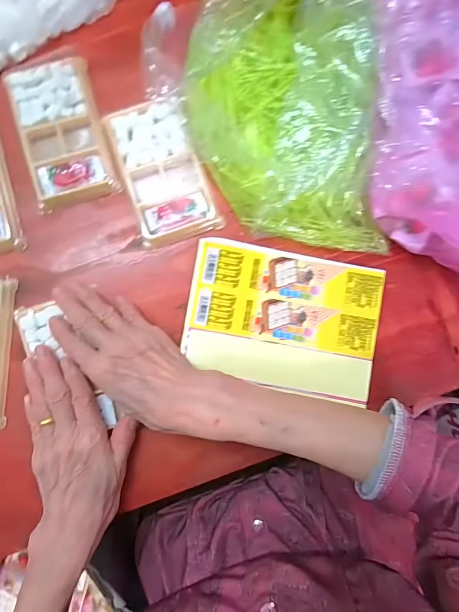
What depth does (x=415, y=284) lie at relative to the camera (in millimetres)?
343

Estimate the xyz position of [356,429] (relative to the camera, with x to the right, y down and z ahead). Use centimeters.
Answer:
(9.1, 8.9, 25.2)

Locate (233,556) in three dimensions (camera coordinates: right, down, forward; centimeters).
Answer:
(0.4, 23.8, 32.1)

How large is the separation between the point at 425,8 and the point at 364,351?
0.282 metres

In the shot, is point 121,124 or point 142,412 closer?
point 142,412

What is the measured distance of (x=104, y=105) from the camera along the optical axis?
0.364m

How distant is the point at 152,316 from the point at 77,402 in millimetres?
99

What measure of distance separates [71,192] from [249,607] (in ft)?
1.263

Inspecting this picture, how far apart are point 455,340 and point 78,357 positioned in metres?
0.344

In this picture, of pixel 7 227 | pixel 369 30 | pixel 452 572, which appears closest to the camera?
pixel 452 572

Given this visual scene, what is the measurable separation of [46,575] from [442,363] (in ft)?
1.259

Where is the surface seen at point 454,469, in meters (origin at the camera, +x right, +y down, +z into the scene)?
(0.149, 0.109, 0.234)

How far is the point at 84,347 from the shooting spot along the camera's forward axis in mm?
289

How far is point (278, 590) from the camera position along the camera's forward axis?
26.0 cm

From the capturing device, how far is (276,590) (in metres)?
0.260

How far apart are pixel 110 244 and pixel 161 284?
2.45 inches

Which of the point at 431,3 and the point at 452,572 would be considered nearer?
the point at 452,572

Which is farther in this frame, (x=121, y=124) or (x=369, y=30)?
(x=121, y=124)

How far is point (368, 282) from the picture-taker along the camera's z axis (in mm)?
336

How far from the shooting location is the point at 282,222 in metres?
0.331

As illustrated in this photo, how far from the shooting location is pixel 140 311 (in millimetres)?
325

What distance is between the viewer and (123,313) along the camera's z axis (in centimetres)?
30.9

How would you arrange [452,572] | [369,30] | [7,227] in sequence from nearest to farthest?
[452,572] → [369,30] → [7,227]
